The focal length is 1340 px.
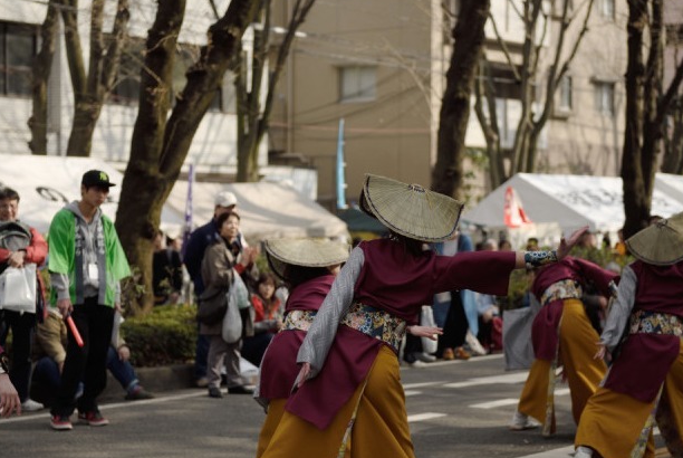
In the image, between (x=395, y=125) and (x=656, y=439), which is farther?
(x=395, y=125)

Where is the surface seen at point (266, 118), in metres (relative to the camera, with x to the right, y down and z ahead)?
(-1.61, -2.34, 28.56)

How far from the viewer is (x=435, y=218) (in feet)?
20.9

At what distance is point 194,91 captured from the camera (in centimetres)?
1530

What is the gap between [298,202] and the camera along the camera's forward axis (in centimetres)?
2712

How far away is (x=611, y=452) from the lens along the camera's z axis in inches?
342

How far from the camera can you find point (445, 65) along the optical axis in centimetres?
3815

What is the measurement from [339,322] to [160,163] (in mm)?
9226

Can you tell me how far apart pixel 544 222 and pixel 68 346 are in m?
18.6

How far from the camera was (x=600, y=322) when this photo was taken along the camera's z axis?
525 inches

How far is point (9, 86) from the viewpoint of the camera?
29.5 metres

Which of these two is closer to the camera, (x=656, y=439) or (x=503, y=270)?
(x=503, y=270)

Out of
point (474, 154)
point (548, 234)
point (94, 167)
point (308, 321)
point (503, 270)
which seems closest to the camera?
point (503, 270)

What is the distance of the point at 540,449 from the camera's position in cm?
981

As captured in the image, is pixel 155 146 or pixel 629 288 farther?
pixel 155 146

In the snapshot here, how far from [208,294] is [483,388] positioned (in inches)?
120

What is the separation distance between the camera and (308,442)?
618cm

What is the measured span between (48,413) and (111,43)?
1312 cm

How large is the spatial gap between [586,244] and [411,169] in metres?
19.6

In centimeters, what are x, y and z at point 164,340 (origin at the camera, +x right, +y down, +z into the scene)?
(-183, 115, 1378)

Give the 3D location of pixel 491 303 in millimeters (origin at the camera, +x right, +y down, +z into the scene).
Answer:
(2023, 1001, 18112)

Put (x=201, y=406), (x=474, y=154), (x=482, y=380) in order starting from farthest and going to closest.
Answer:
(x=474, y=154) → (x=482, y=380) → (x=201, y=406)

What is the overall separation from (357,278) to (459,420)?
17.1ft
